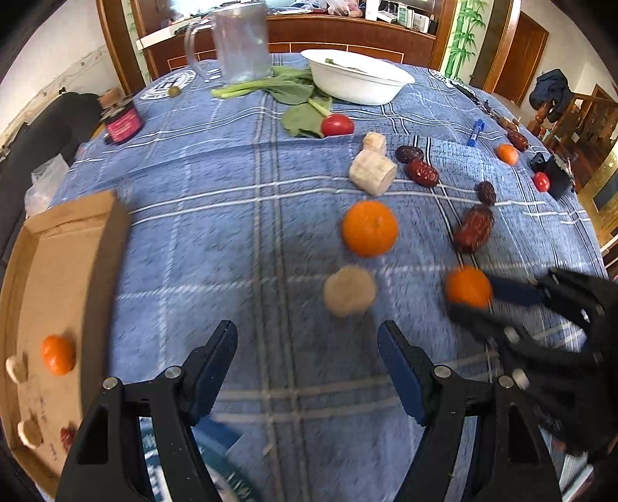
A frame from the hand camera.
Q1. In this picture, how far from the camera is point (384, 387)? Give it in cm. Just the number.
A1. 12

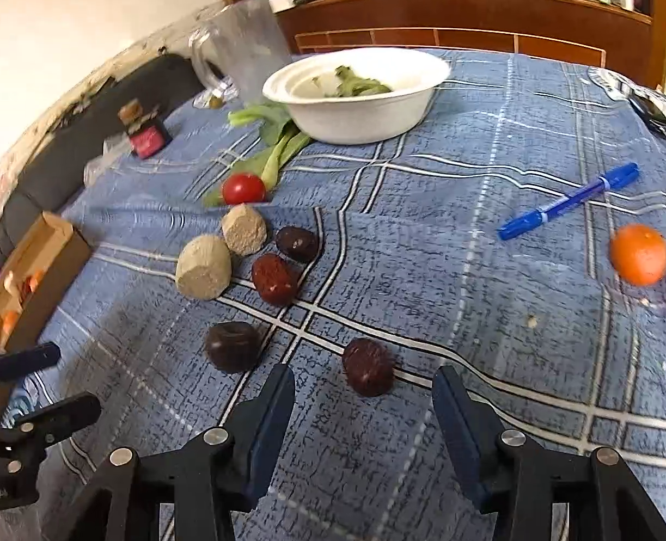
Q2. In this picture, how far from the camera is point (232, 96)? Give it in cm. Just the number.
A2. 47

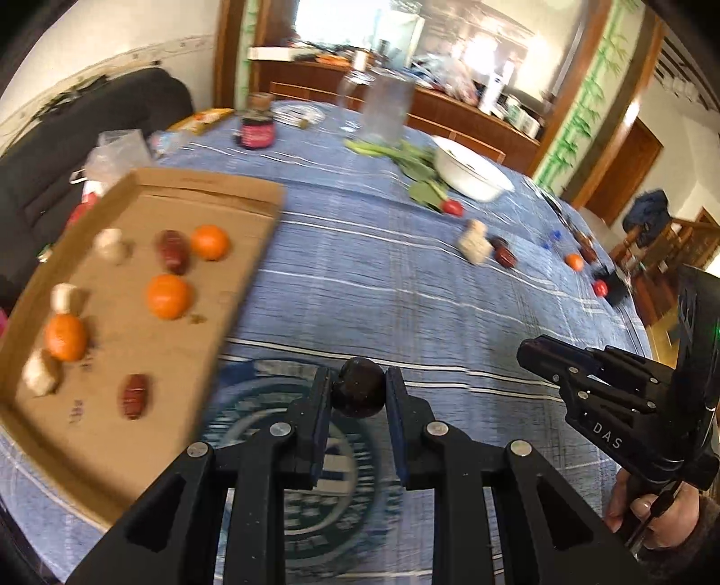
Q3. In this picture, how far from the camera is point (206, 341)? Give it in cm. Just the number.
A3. 17

